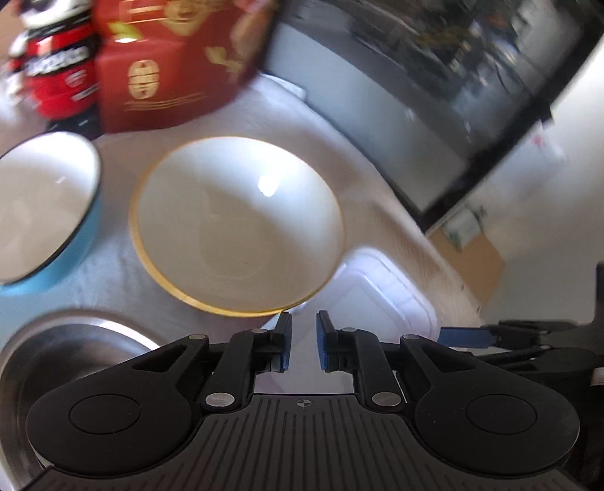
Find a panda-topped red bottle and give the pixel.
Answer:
(57, 76)

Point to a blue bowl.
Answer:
[42,204]

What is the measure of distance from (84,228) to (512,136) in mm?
341

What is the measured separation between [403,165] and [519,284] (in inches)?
12.62

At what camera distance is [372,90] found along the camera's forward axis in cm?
27.3

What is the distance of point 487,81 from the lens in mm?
179

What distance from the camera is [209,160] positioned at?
214 millimetres

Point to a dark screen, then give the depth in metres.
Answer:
[415, 94], 0.239 metres

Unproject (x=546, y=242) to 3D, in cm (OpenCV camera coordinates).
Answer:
(39.2, -1.6, 33.4)

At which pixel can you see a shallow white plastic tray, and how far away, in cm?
[389, 291], 26.7 cm

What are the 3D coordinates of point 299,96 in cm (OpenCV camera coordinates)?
(-0.8, -21.2, 34.2)

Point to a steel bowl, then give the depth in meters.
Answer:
[76, 348], 0.127 meters

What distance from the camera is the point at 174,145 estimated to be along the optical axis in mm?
279

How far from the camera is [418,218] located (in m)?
0.298

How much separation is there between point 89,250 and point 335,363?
0.228 m

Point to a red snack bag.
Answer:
[170,68]

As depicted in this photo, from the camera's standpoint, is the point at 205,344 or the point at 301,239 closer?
the point at 205,344

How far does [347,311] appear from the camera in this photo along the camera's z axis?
0.826ft

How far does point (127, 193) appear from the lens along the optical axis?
23.4cm

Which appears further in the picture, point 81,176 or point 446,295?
point 446,295

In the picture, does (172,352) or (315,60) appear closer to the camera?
(172,352)

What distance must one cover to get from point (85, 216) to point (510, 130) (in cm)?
33.7

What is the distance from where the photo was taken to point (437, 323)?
241mm
